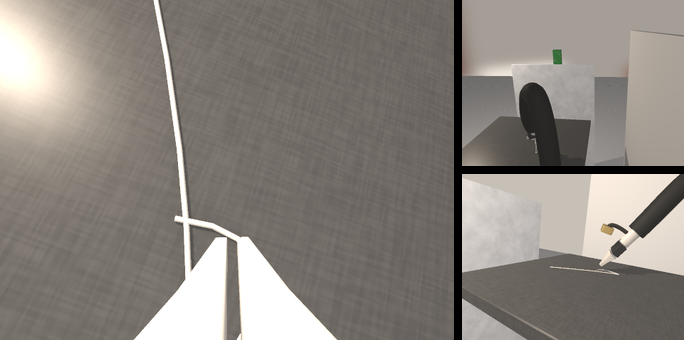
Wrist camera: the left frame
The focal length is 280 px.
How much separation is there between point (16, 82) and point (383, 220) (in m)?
0.220

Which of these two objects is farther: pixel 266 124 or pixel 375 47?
pixel 375 47

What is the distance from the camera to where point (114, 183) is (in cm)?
14.5

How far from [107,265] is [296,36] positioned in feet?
0.596

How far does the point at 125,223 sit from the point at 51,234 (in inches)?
1.35

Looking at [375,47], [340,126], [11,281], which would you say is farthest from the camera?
[375,47]

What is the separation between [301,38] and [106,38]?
0.414ft

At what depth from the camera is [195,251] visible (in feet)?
0.465

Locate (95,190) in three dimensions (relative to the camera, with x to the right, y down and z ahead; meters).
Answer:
(-0.068, 0.011, 0.143)

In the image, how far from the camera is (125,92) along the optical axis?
160mm

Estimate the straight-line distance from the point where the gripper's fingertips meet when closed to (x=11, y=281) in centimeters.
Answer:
10.2

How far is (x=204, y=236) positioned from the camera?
144 mm

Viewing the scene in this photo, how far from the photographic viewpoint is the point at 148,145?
6.03 inches

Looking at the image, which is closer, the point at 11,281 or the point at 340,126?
the point at 11,281

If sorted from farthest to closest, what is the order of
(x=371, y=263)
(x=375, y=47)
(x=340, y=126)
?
(x=375, y=47) > (x=340, y=126) > (x=371, y=263)

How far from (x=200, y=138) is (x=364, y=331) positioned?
0.133m

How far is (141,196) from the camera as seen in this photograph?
14.5 cm

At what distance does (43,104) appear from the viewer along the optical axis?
0.496 ft

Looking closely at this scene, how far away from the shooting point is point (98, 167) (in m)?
0.146

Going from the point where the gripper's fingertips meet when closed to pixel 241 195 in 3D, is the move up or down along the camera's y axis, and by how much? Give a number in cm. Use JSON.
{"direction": "up", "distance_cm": 1.9}

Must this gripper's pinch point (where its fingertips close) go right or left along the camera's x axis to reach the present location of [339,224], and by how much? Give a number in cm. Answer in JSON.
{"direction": "right", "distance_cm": 6.1}

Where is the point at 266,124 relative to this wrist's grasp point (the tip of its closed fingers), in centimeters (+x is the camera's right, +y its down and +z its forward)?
(2.1, -6.1, 4.6)

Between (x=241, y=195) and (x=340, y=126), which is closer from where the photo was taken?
(x=241, y=195)

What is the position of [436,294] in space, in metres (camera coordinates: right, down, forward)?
(0.116, 0.069, 0.153)

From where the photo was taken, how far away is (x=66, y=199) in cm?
13.9

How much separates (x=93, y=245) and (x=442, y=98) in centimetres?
23.8

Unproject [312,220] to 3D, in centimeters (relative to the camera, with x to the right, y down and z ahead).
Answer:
(4.7, 2.8, 15.5)
